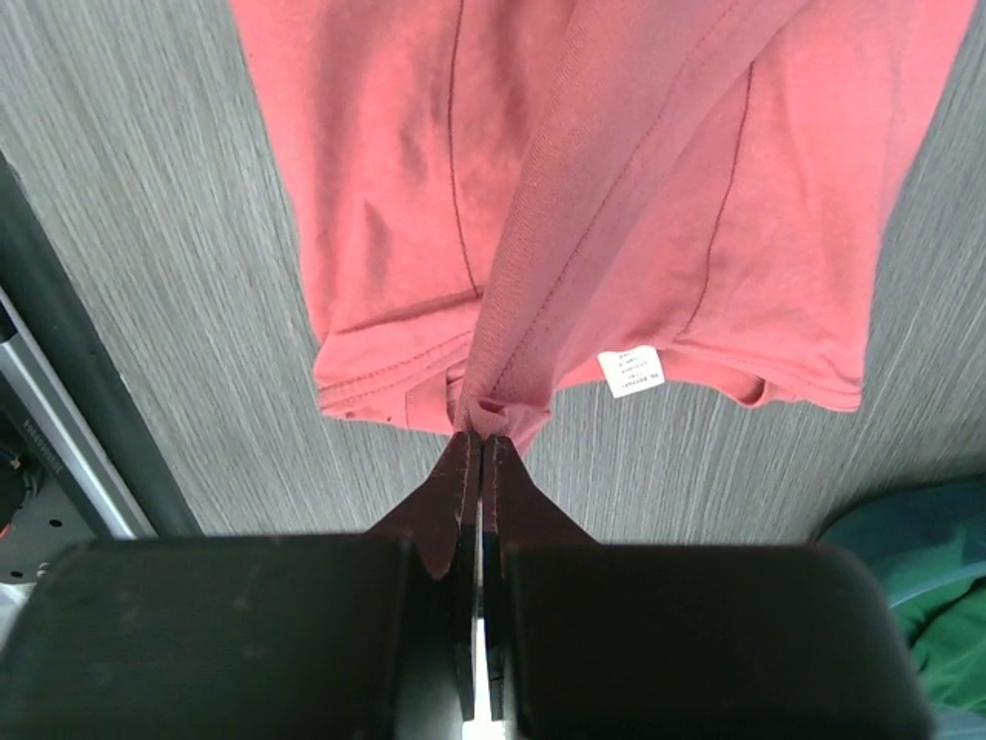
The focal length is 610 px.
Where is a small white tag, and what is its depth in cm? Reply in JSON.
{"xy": [630, 370], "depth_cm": 27.7}
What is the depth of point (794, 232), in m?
0.240
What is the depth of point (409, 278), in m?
0.240
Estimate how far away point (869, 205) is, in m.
0.228
